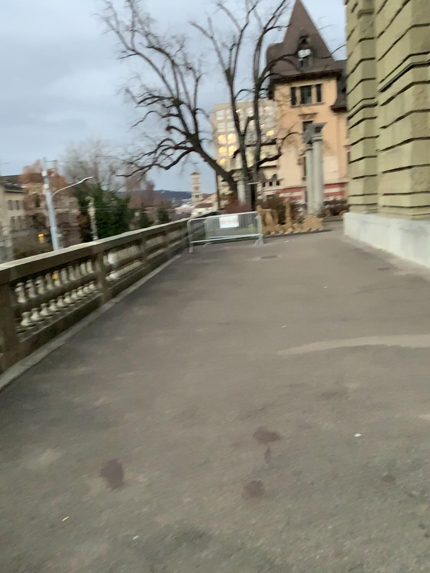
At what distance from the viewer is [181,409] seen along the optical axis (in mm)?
3584

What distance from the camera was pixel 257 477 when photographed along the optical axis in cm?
258

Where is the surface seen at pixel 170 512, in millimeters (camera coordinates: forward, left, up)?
(2379, 220, -1167)

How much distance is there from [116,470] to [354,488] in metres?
1.37

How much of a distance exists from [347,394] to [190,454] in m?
1.28

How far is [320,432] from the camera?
9.75 ft

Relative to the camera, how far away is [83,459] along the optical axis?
3.04 metres

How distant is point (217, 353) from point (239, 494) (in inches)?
93.2

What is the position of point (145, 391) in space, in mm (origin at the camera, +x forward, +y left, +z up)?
(4047, 585, -953)

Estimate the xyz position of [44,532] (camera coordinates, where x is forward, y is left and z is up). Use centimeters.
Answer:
(237, 85, -127)

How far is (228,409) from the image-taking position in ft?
11.4

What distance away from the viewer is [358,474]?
8.14ft

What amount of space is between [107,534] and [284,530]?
85cm

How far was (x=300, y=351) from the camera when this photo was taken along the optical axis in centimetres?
454

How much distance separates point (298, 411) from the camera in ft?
10.8

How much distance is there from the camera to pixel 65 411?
384 centimetres
